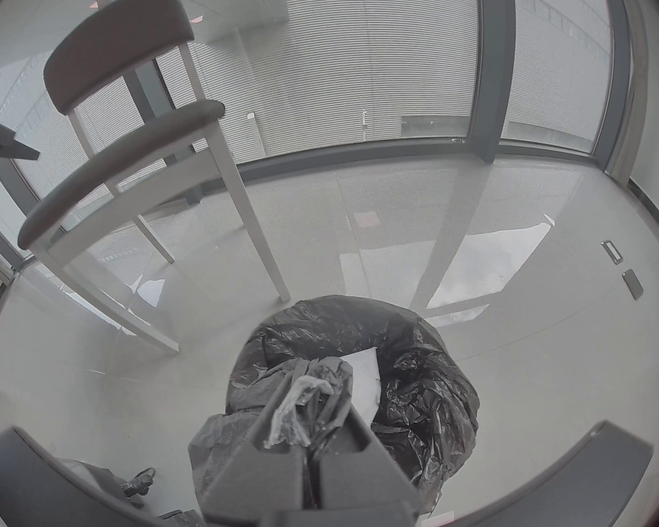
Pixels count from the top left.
A straight line from the surface at (x=366, y=139) to the surface at (x=183, y=234) would be 37 inches long.
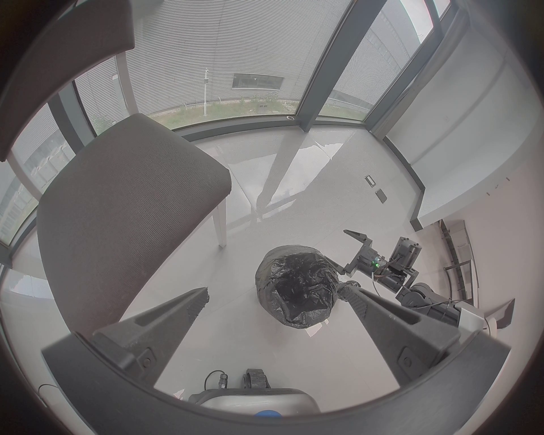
A straight line from the surface at (x=313, y=169) to the surface at (x=356, y=176) would be 18 inches long.
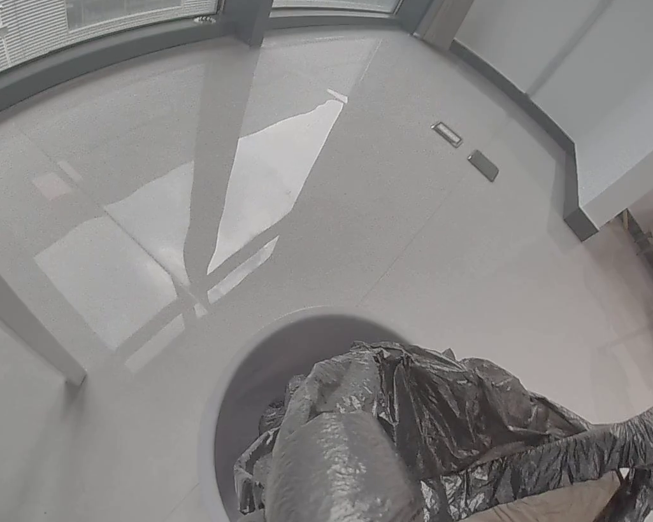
A straight line from the surface at (x=497, y=115) to the surface at (x=76, y=494) would be 86 inches long.
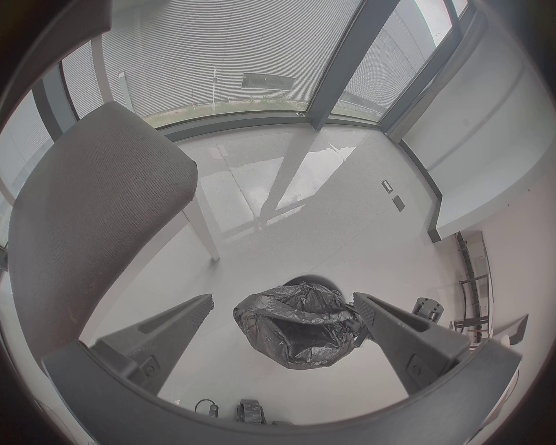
A straight line from the surface at (x=167, y=201) to the surface at (x=268, y=295) would be 10 inches long.
